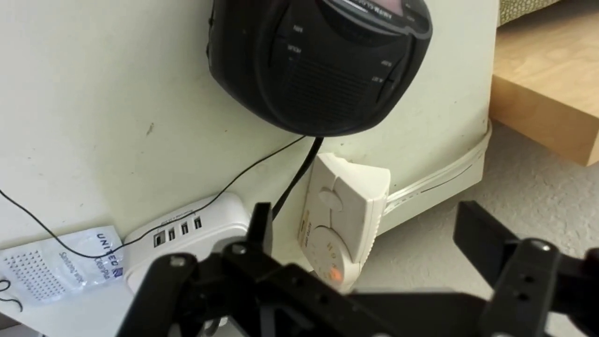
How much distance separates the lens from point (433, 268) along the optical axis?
393 millimetres

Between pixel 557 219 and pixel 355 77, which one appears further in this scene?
pixel 557 219

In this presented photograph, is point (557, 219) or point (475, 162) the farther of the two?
point (557, 219)

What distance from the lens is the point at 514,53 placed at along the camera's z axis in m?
0.36

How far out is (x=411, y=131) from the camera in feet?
1.04

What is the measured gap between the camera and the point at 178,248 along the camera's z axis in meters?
0.24

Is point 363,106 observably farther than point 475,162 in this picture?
No

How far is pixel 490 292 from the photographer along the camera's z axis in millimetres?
357

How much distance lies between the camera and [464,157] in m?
0.34

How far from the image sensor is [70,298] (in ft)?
0.94

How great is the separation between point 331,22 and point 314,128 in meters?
0.06

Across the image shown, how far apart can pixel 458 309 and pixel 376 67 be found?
0.16 metres

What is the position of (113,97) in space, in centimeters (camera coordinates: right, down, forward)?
(-11.6, -4.5, 21.2)

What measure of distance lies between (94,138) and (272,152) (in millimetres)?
123

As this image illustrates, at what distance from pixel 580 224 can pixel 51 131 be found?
19.70 inches

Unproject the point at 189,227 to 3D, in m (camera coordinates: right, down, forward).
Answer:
(-0.082, 0.042, 0.251)

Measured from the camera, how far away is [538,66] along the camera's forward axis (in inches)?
13.23

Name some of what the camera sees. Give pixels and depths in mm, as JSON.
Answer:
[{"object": "wipe packet", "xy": [65, 262], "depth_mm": 259}, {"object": "black clock radio", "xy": [323, 65], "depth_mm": 201}]
